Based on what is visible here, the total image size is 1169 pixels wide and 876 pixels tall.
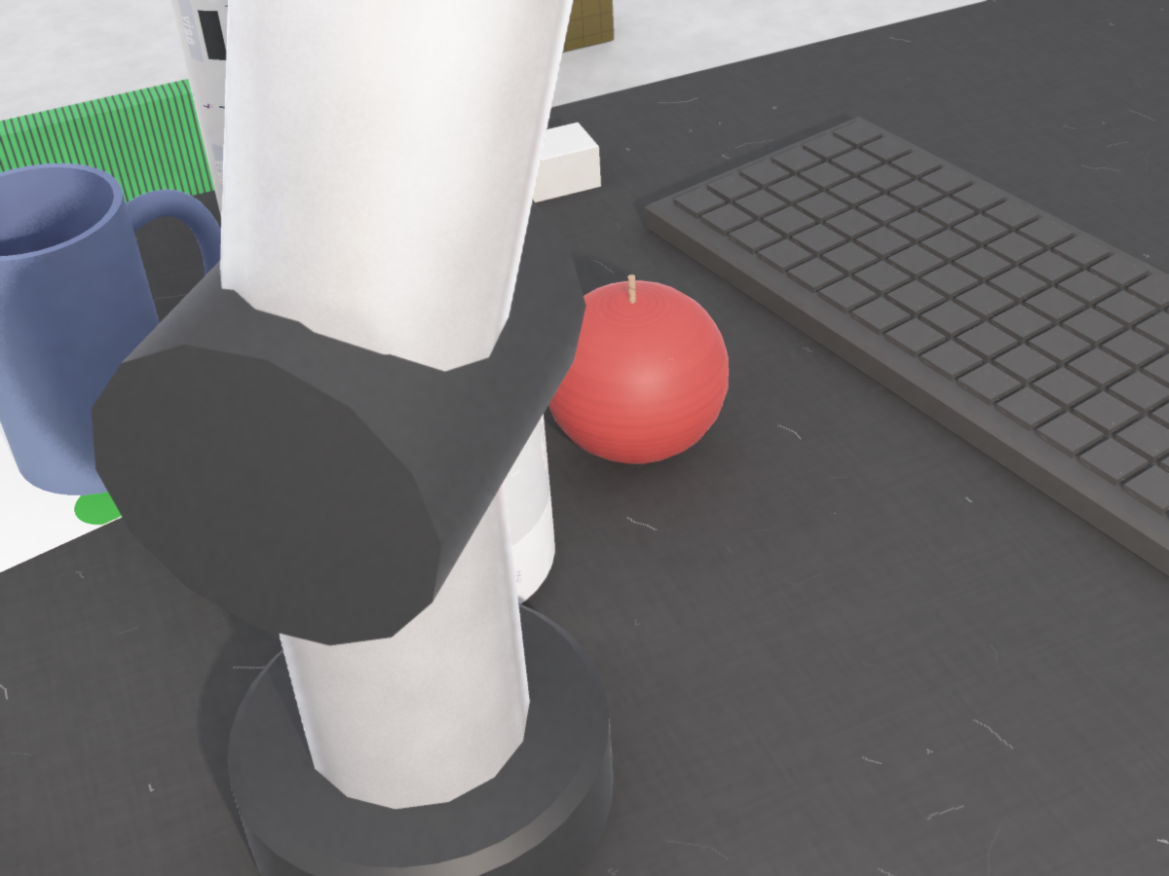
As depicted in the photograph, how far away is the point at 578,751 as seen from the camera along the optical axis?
411mm

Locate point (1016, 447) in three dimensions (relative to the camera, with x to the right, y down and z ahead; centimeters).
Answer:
(15.3, 0.3, 53.4)

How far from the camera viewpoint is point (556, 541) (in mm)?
527

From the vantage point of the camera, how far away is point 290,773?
410mm

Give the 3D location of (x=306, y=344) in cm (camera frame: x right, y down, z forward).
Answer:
(-5.4, -1.8, 29.6)

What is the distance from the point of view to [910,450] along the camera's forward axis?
1.822 ft

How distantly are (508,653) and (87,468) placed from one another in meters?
0.233

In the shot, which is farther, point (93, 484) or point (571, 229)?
point (571, 229)

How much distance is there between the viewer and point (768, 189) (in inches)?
26.54

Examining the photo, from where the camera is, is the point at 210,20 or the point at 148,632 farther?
the point at 210,20

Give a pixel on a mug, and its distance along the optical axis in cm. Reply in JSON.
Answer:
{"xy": [73, 308], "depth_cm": 51.2}

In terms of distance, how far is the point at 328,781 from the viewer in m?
0.408

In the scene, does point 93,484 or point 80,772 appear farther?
point 93,484

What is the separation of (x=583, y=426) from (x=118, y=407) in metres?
0.237

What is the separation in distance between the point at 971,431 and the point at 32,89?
8.315 ft

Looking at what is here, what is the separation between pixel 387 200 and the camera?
27.6cm

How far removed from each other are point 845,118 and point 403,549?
1.672 feet

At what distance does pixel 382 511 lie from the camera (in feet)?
1.002
